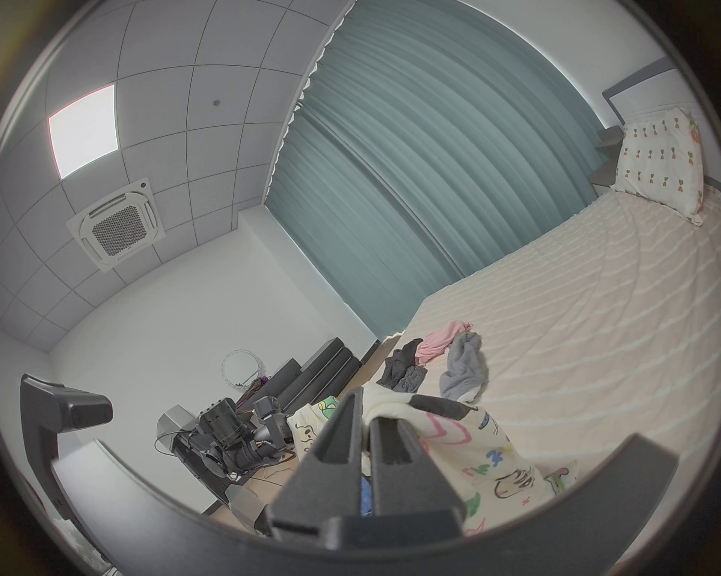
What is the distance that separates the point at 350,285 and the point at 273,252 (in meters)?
1.204

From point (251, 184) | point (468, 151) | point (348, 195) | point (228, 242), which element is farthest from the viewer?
point (228, 242)

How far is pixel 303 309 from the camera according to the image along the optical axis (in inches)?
109.09

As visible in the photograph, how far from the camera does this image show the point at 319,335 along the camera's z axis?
285.1 centimetres

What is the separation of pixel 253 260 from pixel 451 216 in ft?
8.968

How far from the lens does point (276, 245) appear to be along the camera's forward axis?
2.667 metres

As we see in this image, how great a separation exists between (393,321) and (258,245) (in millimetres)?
2236

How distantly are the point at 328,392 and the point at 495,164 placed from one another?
280.8 cm

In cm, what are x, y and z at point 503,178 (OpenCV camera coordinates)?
(103.4, -79.1, 108.5)

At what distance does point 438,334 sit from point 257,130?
8.414 feet

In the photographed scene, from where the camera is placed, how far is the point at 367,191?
5.810ft

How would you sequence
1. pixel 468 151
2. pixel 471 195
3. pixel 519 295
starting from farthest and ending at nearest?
pixel 471 195
pixel 468 151
pixel 519 295

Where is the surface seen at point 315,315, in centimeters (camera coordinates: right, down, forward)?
(-63.1, 38.0, 266.8)

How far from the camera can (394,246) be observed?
1.942 meters

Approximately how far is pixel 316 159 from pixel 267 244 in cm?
136.5

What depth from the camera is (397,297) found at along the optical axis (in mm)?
2294

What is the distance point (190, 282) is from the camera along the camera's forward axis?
7.021 ft

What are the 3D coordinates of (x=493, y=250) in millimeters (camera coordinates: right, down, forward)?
(1096, -313, 1390)

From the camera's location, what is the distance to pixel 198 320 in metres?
2.039

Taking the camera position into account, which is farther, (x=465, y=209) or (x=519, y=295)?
(x=465, y=209)

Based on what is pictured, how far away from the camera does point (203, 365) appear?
6.128ft

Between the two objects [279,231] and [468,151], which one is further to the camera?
[279,231]

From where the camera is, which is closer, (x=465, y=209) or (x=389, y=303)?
(x=465, y=209)
